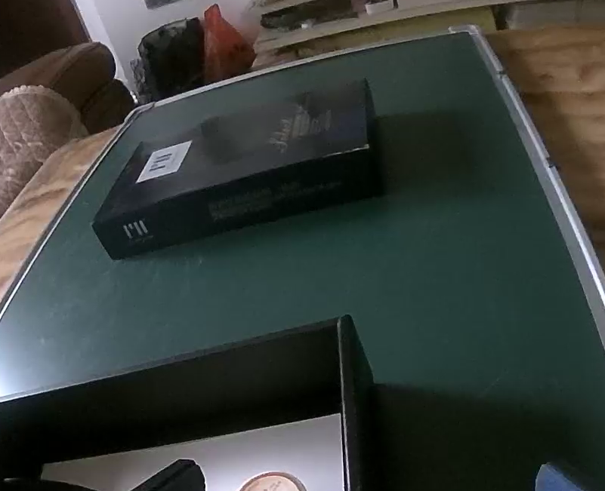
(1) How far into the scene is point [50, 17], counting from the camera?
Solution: Around 2.253 metres.
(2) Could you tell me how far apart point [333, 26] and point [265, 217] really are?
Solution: It comes to 1.586 metres.
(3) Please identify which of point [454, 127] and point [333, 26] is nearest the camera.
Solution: Point [454, 127] is the nearer one.
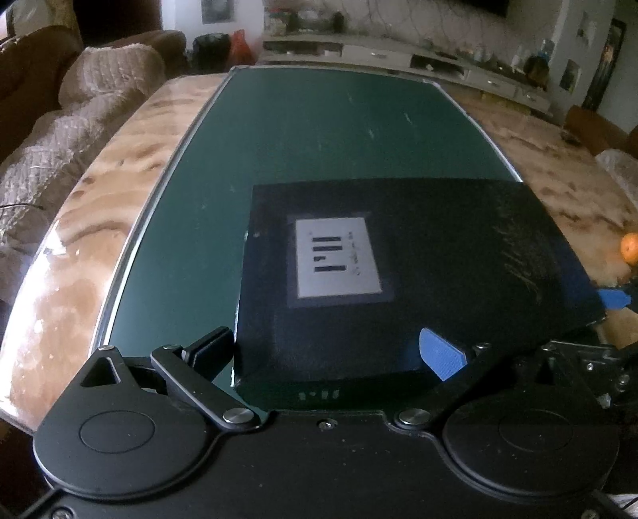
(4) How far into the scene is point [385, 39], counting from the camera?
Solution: Around 1.636 metres.
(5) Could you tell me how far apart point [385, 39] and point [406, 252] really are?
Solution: It comes to 2.136 metres.
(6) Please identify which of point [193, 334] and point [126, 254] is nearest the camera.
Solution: Point [193, 334] is the nearer one.
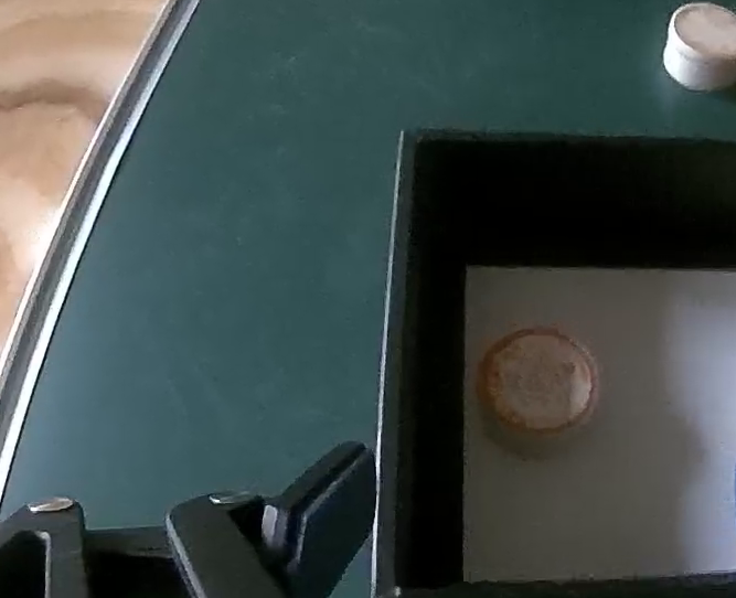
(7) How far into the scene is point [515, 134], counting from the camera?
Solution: Around 0.263 metres.
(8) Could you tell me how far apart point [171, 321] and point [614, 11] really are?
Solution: It comes to 0.252 metres.
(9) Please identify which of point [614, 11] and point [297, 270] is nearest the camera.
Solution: Point [297, 270] is the nearer one.
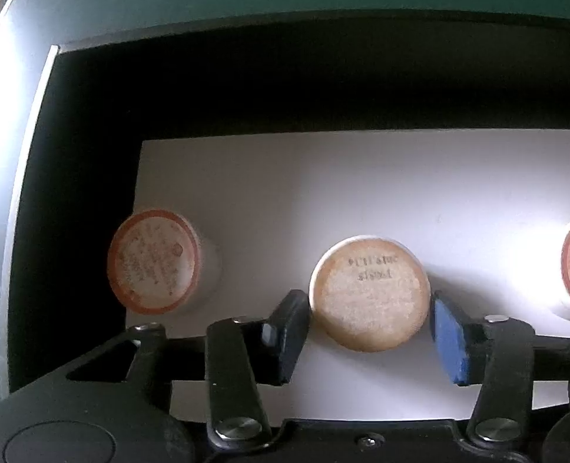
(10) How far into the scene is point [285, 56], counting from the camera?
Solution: Around 0.145 metres.
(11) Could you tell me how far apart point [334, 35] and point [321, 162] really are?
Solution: It comes to 0.053 metres.
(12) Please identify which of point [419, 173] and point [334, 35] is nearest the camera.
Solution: Point [334, 35] is the nearer one.
